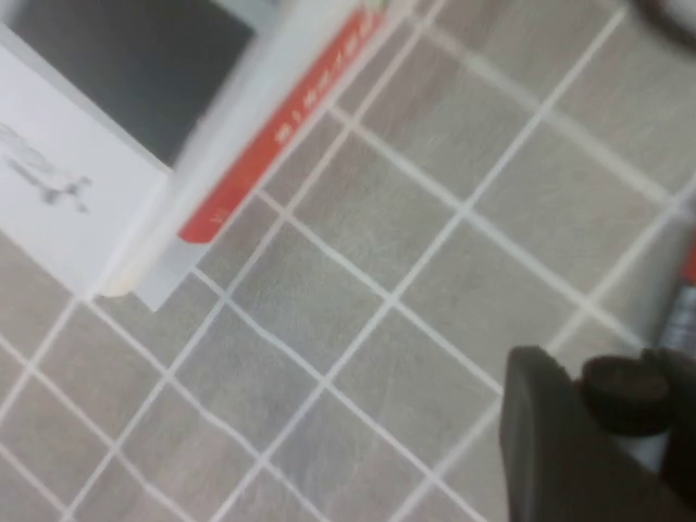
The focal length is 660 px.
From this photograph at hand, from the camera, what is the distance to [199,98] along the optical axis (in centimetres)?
20.8

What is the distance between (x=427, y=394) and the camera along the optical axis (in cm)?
22.5

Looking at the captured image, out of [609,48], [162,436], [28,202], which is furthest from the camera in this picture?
[162,436]

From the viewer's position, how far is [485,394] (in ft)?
0.719

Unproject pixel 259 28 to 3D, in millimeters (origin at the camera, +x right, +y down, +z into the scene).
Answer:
(-24, -73, 202)

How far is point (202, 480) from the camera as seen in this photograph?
0.252 m

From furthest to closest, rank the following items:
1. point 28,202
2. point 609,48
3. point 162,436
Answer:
point 162,436, point 28,202, point 609,48

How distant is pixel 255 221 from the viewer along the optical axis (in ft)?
0.787

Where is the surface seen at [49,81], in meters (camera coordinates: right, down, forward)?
(-0.096, -0.062, 0.221)

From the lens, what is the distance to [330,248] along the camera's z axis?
0.232m

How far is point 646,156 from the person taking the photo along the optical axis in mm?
202

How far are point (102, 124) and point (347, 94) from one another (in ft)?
0.270

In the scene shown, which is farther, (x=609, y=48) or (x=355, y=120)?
(x=355, y=120)

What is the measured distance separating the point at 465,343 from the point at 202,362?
9.9cm

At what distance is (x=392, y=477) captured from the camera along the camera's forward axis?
231 millimetres

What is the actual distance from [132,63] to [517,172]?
129mm

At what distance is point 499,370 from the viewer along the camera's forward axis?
8.56 inches

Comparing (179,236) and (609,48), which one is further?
(179,236)

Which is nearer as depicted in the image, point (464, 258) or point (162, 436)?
point (464, 258)

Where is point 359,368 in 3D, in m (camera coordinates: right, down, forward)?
(0.007, 0.035, 0.231)

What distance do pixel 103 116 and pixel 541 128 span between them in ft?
0.464

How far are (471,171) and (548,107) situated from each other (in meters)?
0.031

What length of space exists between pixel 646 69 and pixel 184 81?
14.3 cm
